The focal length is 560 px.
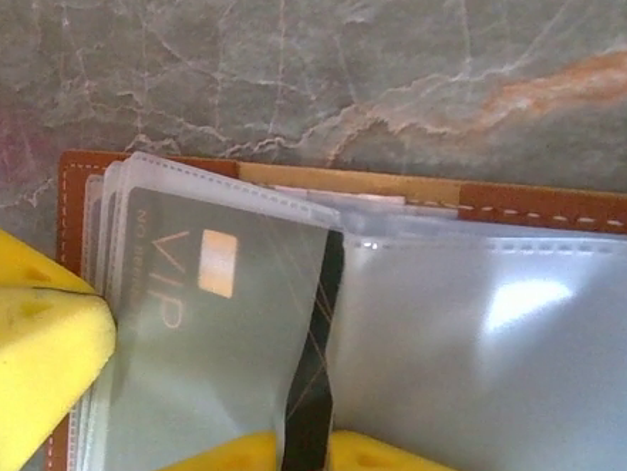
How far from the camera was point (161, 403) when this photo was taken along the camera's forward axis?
0.381 feet

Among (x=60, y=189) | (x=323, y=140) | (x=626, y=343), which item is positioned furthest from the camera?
(x=60, y=189)

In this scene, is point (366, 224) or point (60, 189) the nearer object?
point (366, 224)

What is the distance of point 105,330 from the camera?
0.11 m

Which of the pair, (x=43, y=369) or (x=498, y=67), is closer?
(x=498, y=67)

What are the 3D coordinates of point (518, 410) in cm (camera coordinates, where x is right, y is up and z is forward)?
(2.8, -2.4, 7.5)

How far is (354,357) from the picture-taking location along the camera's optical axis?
0.288 ft

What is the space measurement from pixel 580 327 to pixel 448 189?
26mm

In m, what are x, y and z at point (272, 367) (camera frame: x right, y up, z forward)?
(-0.007, -0.023, 0.097)

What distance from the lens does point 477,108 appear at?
0.08 m

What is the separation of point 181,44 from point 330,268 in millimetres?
57

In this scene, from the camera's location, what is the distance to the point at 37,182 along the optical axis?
0.15 meters

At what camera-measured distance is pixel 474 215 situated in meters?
0.08

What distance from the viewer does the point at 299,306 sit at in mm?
93

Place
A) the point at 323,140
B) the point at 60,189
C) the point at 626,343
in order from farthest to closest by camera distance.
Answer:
the point at 60,189 > the point at 323,140 > the point at 626,343

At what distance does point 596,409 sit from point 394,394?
2.8cm

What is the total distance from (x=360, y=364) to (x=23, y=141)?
0.12 m

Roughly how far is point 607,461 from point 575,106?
0.05 m

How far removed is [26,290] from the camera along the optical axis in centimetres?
10.5

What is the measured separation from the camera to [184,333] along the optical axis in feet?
0.36

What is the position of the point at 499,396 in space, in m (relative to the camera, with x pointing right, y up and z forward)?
(0.026, -0.022, 0.077)

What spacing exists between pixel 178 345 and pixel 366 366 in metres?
0.04
